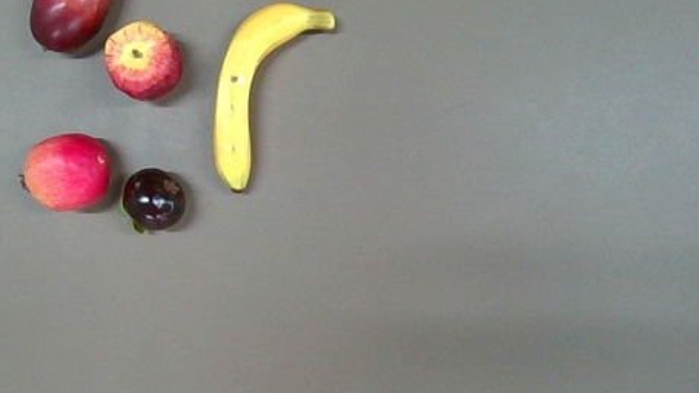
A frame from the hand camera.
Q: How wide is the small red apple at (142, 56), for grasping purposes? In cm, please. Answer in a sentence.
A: The real-world width of the small red apple at (142, 56) is close to 6.7 centimeters.
